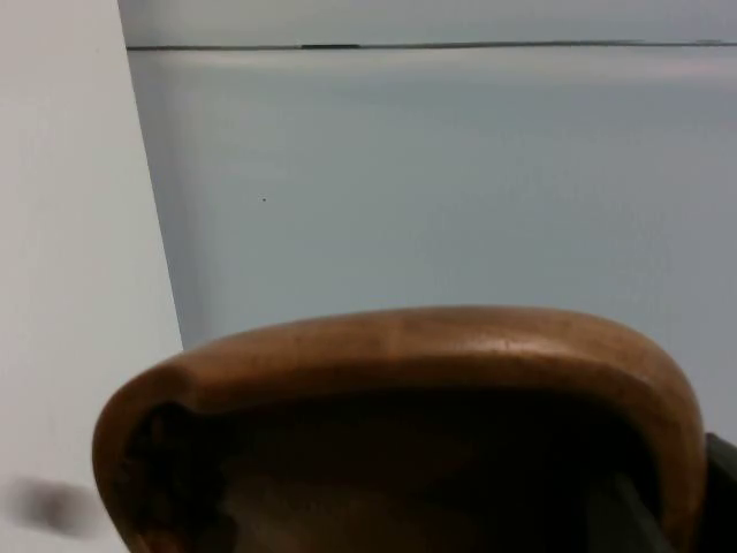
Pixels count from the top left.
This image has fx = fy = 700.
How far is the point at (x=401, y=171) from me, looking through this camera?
About 51.9 cm
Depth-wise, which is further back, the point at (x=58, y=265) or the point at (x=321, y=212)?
The point at (x=321, y=212)
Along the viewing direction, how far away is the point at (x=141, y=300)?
About 54.3 cm
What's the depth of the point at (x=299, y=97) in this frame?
About 50.5 cm
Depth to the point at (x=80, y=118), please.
About 46.4 cm
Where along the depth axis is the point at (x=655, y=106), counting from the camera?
About 49.6 cm
